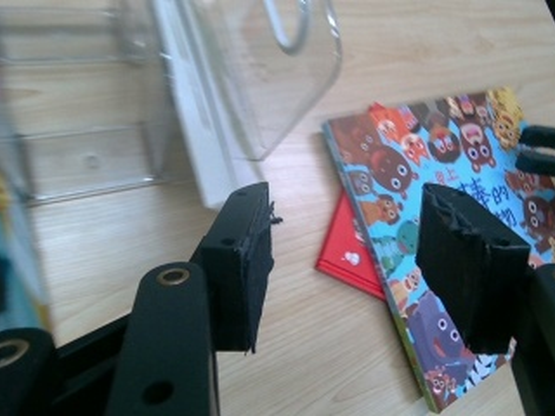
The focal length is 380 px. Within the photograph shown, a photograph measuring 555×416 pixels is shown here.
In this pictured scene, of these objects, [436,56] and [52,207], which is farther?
[436,56]

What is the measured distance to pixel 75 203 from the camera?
260 mm

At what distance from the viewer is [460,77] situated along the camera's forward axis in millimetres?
430

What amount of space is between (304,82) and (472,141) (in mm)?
248

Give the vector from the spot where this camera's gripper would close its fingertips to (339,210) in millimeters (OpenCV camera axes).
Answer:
(33, -4, 203)

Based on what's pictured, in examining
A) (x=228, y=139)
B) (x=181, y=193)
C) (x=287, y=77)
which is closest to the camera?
(x=228, y=139)

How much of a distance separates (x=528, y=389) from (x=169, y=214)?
0.248 metres

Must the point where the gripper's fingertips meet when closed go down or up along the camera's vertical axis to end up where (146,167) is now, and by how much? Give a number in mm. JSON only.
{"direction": "up", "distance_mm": 36}

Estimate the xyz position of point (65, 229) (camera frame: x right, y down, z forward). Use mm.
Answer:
(-137, 14, 254)

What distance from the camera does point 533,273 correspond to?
69 mm

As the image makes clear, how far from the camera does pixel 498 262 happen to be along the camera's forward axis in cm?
7.0

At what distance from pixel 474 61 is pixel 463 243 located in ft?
1.516

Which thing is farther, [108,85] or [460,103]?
[460,103]

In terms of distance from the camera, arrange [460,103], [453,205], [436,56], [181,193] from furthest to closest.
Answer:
[436,56] > [460,103] > [181,193] > [453,205]

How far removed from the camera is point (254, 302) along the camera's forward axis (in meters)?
0.085

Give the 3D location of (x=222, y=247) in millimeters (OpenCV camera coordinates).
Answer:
(-11, 8, 75)

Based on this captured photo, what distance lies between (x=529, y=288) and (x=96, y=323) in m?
0.248

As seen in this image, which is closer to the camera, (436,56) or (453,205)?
(453,205)

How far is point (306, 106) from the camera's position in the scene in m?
0.221

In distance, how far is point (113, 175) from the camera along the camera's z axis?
27.2 cm

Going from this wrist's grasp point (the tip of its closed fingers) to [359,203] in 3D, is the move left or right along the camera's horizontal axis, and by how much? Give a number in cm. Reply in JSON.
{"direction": "right", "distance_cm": 5.0}

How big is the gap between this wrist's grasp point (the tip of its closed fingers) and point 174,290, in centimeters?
5.7

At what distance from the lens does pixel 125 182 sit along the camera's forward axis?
27.4 cm

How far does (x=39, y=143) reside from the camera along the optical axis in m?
0.262

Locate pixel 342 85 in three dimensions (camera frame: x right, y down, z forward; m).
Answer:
(0.064, -0.120, 0.363)

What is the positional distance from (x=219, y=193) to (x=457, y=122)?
30.8cm

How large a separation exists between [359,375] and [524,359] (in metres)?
0.252
